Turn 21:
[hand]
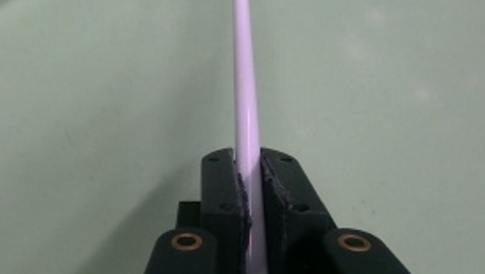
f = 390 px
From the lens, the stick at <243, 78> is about 13 cm away.
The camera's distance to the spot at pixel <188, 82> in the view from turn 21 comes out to 15 cm.
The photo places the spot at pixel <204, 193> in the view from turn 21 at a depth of 8 cm.
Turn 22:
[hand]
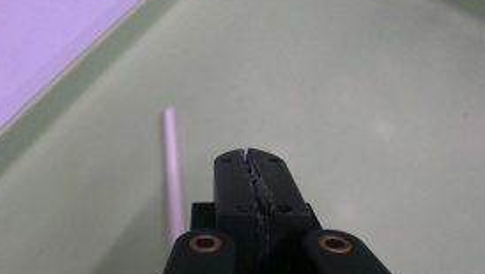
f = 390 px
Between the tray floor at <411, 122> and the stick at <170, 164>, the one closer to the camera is the stick.
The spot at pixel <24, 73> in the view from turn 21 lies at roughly 14 cm from the camera.
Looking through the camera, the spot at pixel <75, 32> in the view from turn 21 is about 15 cm away.
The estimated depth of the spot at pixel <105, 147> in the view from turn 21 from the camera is 13 cm.
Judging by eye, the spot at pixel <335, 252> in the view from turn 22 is 7 cm from the camera.
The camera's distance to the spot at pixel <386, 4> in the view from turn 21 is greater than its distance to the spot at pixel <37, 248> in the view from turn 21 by 8 cm.
